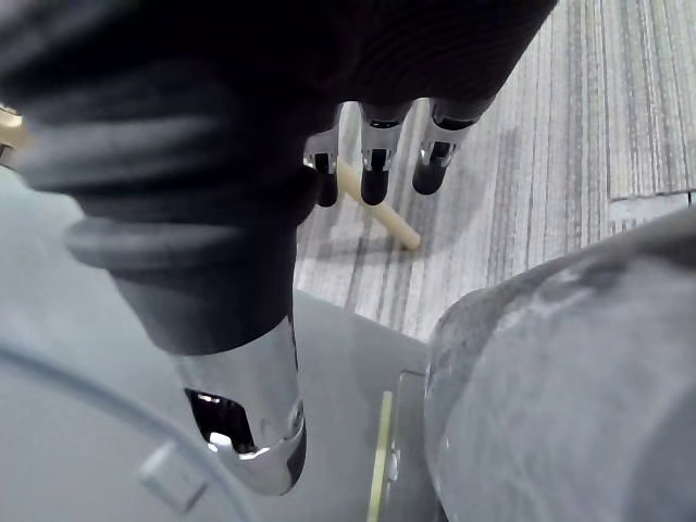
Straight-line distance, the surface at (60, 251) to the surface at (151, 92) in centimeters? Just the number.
12.9
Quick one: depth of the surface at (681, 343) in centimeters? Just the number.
8.3
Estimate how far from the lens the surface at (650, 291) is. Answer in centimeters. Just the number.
8.5
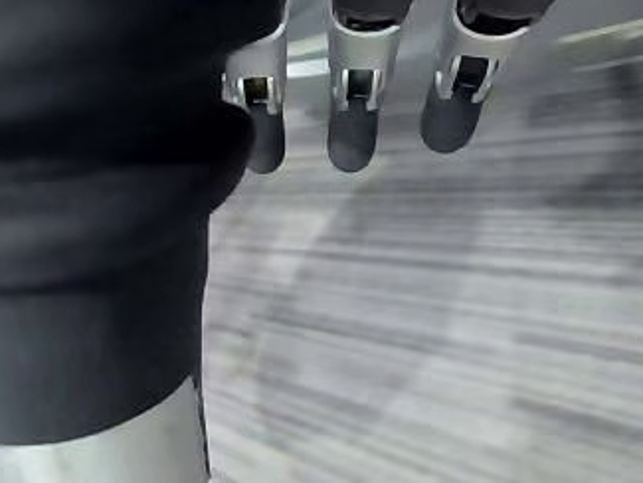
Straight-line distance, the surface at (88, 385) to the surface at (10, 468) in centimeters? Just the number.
1.6
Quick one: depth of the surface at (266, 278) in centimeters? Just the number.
86.0
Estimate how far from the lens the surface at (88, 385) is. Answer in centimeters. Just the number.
6.0
